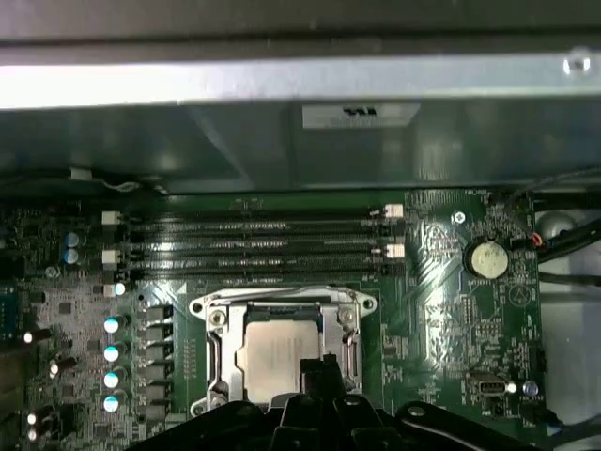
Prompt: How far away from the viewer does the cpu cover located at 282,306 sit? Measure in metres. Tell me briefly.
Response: The cpu cover located at 282,306 has a depth from the camera of 0.20m.

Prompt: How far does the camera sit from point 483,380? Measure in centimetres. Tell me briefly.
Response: Measured from the camera, point 483,380 is 19cm away.

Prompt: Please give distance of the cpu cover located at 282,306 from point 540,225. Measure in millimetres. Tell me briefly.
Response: The segment joining the cpu cover located at 282,306 and point 540,225 has a length of 163mm.

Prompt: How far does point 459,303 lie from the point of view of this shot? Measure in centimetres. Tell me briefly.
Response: The distance from the camera to point 459,303 is 21cm.

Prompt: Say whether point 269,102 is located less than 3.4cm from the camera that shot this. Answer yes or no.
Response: No.

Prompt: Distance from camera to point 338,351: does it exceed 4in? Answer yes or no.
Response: Yes.

